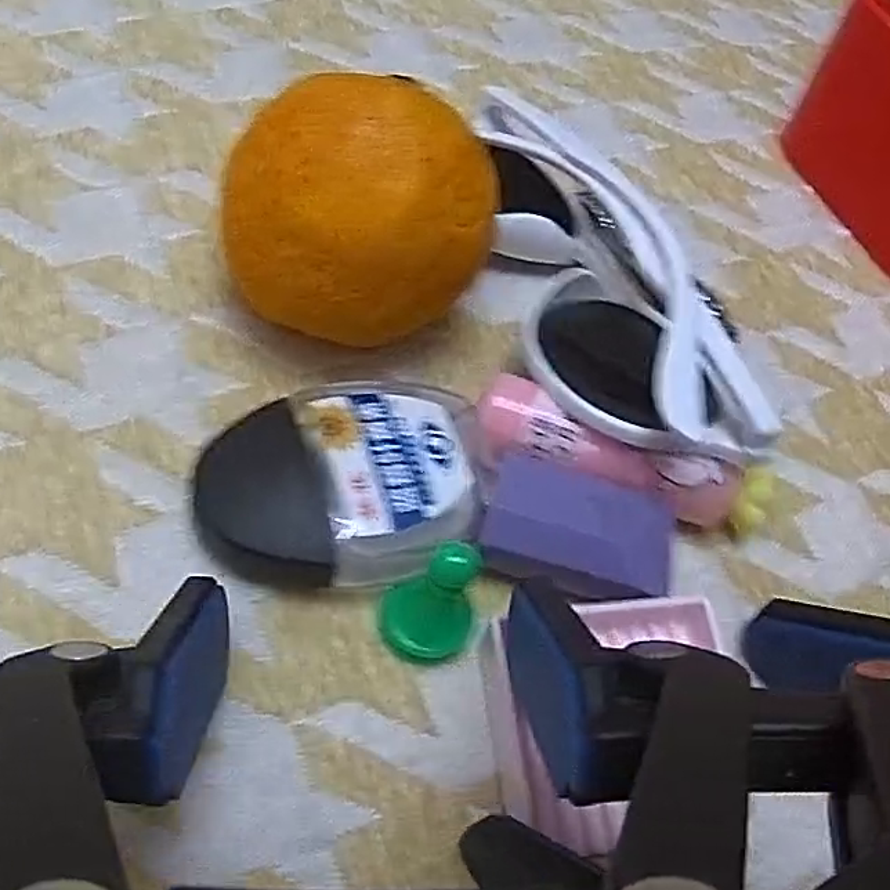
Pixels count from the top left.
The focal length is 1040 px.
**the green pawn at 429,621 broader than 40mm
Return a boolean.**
False

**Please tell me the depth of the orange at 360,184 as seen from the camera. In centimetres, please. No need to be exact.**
Roughly 18cm.

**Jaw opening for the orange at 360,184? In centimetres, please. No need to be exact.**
Roughly 5cm.

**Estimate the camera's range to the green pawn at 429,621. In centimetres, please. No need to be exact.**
Roughly 17cm.

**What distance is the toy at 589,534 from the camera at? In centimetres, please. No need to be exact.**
Roughly 17cm.

